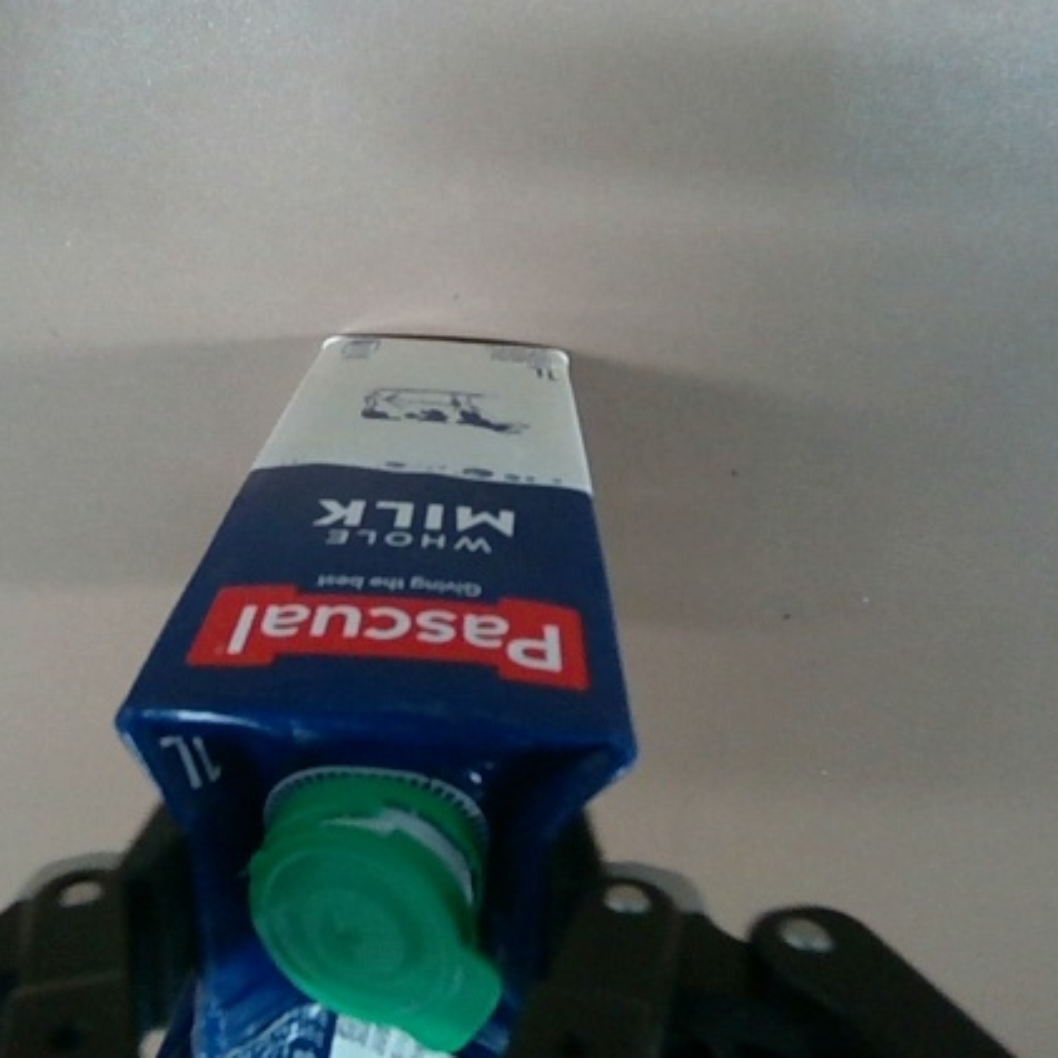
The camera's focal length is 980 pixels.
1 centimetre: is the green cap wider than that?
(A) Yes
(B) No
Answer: A
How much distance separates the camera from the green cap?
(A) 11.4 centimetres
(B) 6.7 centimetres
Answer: A
